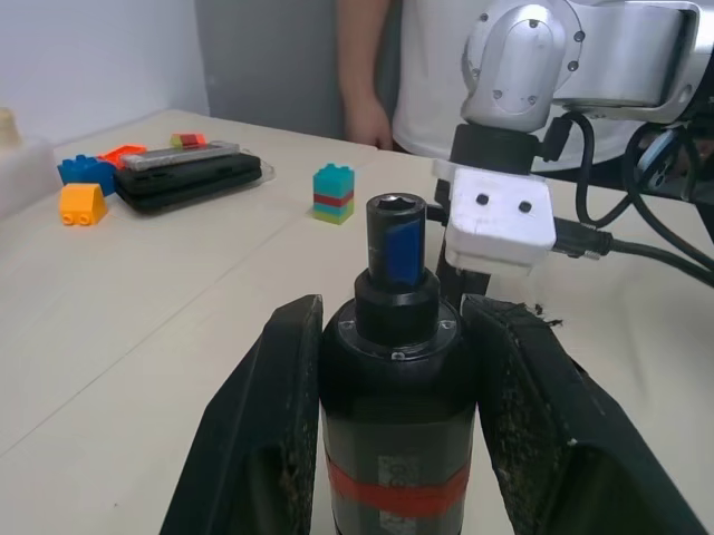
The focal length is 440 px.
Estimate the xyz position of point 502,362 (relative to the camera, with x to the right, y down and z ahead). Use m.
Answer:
(0.024, 0.015, 0.075)

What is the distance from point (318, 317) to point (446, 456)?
3.8 centimetres

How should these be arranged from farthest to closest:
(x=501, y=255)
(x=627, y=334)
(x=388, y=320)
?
(x=627, y=334) > (x=501, y=255) > (x=388, y=320)

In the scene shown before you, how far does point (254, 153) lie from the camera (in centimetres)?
63.6

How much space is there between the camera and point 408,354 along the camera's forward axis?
0.267 ft

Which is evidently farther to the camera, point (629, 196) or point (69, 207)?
point (69, 207)

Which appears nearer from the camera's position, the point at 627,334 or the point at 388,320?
the point at 388,320

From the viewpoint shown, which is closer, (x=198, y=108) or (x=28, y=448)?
(x=28, y=448)

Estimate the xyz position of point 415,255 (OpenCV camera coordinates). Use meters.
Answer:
(0.010, -0.003, 0.081)

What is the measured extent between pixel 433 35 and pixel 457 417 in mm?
633

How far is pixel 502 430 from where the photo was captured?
0.076 meters

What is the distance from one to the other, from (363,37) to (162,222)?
43.6 cm

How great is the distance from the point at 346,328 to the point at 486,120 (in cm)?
19.2

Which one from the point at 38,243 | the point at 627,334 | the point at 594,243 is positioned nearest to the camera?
the point at 594,243

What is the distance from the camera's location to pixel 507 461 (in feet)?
0.245

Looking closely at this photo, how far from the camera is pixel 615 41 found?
217 mm

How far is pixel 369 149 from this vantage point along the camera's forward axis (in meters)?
0.676

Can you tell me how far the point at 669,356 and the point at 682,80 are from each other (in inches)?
7.36

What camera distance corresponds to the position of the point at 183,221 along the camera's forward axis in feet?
1.465

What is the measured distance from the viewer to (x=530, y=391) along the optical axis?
0.209ft

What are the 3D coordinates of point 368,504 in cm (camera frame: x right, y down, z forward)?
(0.2, 4.9, 9.4)

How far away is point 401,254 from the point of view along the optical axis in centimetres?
8.0

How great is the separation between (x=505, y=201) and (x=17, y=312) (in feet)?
1.138
